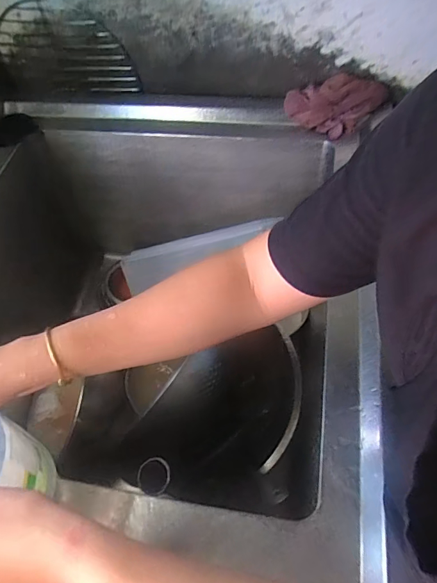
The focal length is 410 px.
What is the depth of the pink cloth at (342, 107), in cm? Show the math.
Edges: (290, 120), (386, 86)
Physical size ≈ 18.5 cm
Size in the image = √((386 - 290)² + (120 - 86)²) = 102 px
Distance from the camera = focal length · physical size / size in the image = 410 · 18.5 / 102 = 74.4 cm
